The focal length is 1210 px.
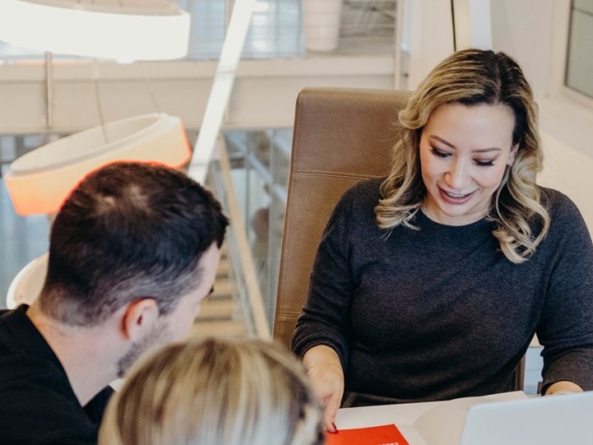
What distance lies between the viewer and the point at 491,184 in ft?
6.89

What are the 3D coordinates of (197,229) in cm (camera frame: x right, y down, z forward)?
(-11, 1, 139)

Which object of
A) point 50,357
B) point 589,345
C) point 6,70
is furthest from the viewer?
point 6,70

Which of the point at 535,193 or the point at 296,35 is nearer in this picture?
the point at 535,193

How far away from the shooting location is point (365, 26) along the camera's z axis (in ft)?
11.2

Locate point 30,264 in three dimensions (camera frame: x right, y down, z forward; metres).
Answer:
(-0.72, 0.11, 3.28)

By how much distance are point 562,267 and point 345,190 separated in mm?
436

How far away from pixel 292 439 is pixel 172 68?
2.62 m

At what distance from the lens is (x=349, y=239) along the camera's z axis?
2181 millimetres

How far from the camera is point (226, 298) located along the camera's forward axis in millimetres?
3499

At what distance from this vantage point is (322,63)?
3452mm

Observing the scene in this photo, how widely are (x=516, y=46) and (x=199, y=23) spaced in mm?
908

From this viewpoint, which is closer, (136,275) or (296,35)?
(136,275)

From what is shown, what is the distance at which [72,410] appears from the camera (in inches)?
50.0

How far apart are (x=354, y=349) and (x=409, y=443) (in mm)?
527

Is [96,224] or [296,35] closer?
[96,224]

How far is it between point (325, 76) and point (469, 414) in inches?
90.0

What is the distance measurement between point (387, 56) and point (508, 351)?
1.46 metres

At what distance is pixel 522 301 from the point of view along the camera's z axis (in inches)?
84.7

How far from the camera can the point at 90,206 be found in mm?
1369

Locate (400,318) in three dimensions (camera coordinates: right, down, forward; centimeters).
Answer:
(19, 17, 216)

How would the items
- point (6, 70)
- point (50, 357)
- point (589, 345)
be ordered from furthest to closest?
1. point (6, 70)
2. point (589, 345)
3. point (50, 357)

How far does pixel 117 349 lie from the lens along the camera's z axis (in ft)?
4.48
